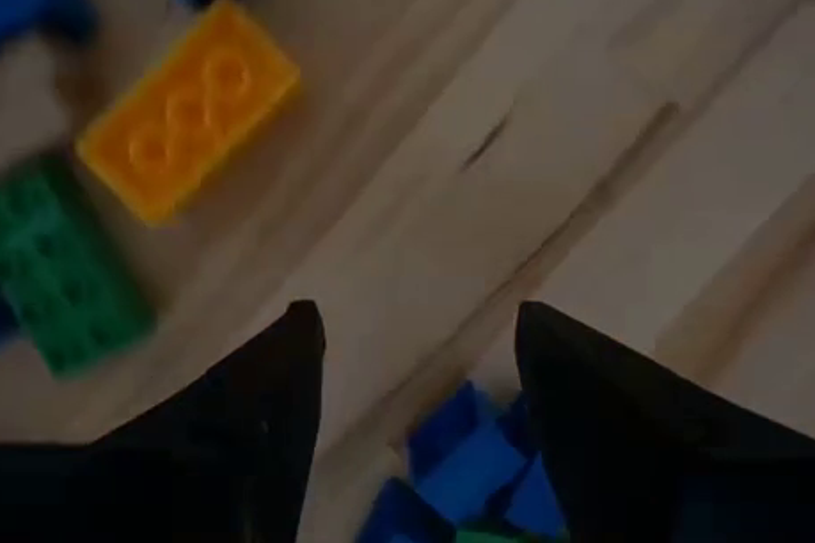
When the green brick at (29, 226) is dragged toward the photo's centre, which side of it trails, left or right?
left
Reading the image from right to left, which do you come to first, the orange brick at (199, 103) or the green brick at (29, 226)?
the orange brick
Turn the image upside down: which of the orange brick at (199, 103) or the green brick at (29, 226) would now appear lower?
the orange brick
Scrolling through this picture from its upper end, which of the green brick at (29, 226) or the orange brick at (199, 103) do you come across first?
the orange brick
